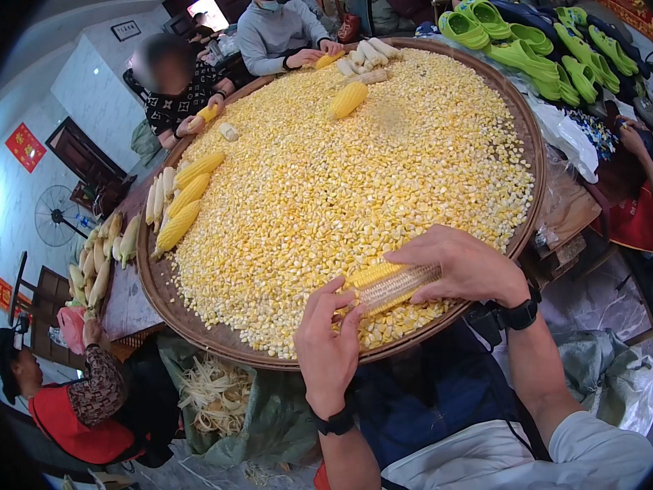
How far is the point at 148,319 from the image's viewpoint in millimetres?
594

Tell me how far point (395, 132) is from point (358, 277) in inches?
15.01

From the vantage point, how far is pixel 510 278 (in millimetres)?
226

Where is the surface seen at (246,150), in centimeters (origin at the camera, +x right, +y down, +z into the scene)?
(-23.8, -27.6, 67.7)

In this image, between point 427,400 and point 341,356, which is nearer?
point 341,356

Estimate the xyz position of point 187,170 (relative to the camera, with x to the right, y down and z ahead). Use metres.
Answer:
(-0.433, -0.224, 0.664)

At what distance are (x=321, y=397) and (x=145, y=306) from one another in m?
0.69

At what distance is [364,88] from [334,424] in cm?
74.2

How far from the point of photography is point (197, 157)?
0.82 metres

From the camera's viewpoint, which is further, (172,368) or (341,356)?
(172,368)

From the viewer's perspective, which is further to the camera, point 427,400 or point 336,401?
point 427,400

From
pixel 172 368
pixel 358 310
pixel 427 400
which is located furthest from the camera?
pixel 172 368

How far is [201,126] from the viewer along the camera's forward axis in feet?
2.79

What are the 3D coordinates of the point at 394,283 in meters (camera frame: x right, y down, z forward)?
(0.092, 0.053, 0.329)

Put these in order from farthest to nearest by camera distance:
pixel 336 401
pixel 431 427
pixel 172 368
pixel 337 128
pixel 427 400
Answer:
1. pixel 172 368
2. pixel 337 128
3. pixel 427 400
4. pixel 431 427
5. pixel 336 401

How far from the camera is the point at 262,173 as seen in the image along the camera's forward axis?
60.6 centimetres

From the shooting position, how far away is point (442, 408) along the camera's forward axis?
1.268 ft

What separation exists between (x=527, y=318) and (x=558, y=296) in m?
0.82

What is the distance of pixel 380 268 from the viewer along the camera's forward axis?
33.5 cm

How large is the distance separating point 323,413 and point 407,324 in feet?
0.55

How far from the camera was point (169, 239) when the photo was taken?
61.3 centimetres

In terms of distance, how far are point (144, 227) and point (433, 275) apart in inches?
33.84

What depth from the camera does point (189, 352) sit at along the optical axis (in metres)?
0.74
